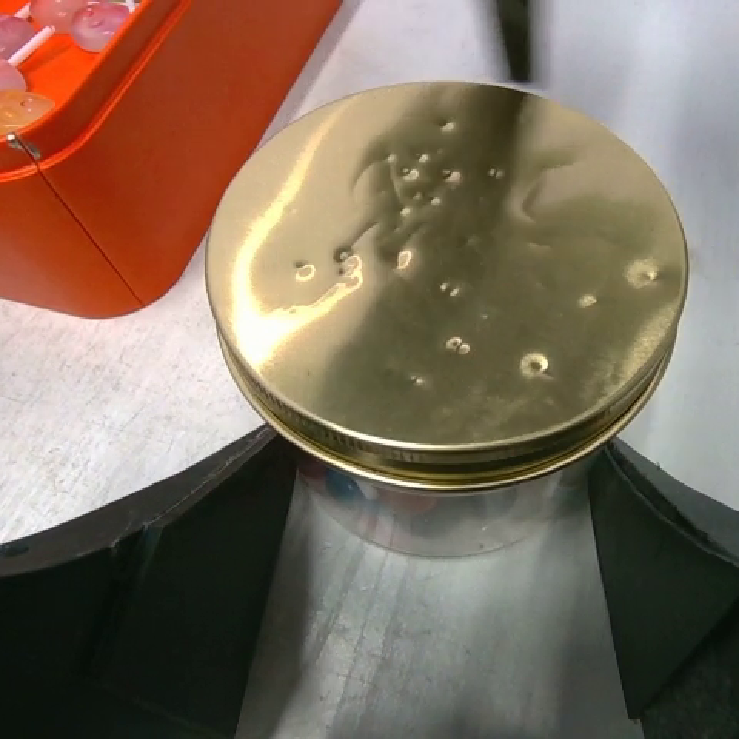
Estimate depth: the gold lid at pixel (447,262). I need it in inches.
3.8
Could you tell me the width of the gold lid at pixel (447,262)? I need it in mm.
75
